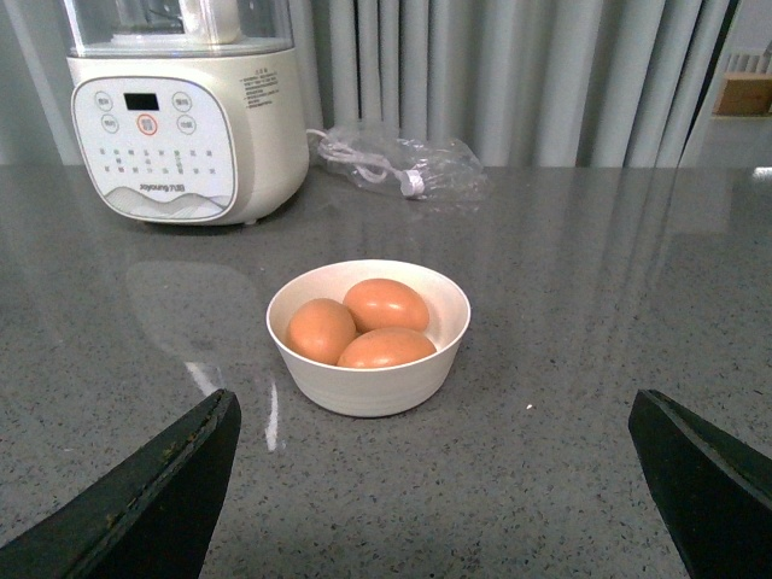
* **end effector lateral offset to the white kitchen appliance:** 17.8 centimetres to the left.
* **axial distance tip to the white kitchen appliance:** 35.0 centimetres.
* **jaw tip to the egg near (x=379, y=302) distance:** 19.8 centimetres.
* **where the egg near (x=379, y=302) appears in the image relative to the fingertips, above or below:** Above.
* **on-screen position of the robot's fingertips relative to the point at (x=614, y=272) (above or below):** Below.
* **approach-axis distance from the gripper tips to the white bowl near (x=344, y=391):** 11.0 centimetres.
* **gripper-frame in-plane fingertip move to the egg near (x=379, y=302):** 1.3 centimetres to the left, then 8.3 centimetres down.
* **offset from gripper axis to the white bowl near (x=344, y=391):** 3.0 centimetres to the left, then 9.3 centimetres down.
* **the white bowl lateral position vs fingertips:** 3.0 centimetres to the left.
